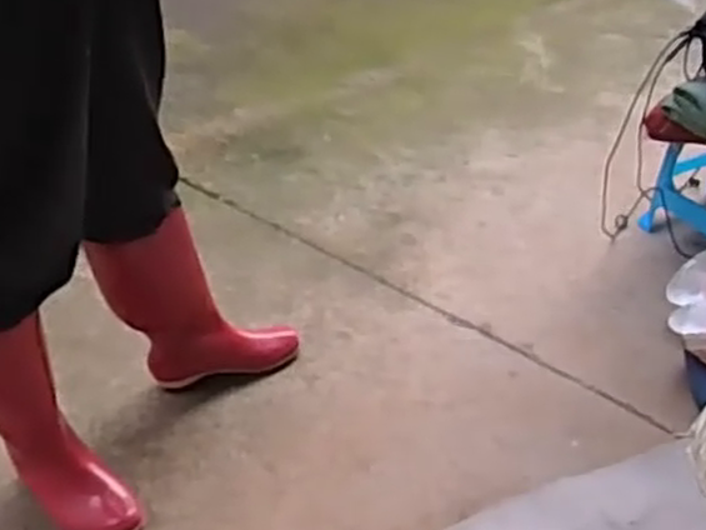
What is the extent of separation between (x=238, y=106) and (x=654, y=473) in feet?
5.25

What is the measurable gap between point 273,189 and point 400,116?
1.647 feet

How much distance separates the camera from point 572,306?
164.1 cm

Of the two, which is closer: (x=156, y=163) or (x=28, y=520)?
(x=156, y=163)

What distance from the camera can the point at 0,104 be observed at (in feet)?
3.05

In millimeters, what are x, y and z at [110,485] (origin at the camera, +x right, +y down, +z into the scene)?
(-315, 305, 1269)

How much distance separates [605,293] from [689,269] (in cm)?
19.0

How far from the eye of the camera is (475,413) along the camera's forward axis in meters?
1.41

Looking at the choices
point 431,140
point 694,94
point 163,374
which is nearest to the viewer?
point 163,374

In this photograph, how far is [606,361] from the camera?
1.53m

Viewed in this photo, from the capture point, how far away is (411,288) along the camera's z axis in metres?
1.73

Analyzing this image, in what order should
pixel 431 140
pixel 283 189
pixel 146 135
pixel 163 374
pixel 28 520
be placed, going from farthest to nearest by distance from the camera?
1. pixel 431 140
2. pixel 283 189
3. pixel 163 374
4. pixel 28 520
5. pixel 146 135

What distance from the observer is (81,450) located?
126.6cm

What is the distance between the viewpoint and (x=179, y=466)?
135.9 centimetres

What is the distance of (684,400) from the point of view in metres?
1.41

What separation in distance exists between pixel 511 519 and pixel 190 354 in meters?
0.58

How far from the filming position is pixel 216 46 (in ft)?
9.44

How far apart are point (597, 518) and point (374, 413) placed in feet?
1.37

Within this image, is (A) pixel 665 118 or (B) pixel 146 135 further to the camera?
(A) pixel 665 118

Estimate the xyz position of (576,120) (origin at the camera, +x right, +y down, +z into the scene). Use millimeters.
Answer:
(629, -406, 2414)

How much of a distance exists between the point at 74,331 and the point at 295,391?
17.42 inches

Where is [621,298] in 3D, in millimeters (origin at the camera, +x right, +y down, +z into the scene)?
(544, 62, 1701)

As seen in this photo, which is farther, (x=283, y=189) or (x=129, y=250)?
(x=283, y=189)
